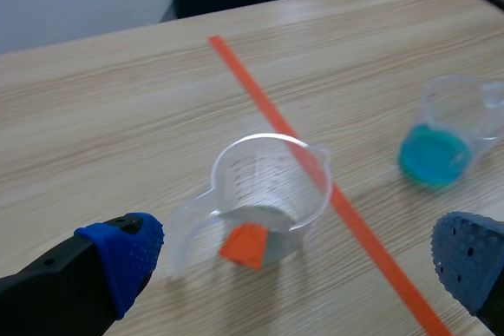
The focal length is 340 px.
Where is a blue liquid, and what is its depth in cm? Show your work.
Pixel: (435, 156)
Edges: (401, 146), (465, 167)
Size in pixels = √((465 − 401)² + (167 − 146)²) = 67 px
Actual size ≈ 7.0 cm
Depth = focal length × actual size ÷ size in pixels = 340 × 7.0 ÷ 67 = 35.5 cm
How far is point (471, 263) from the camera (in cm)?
9.3
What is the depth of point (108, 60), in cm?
46.5
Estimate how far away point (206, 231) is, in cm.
33.4
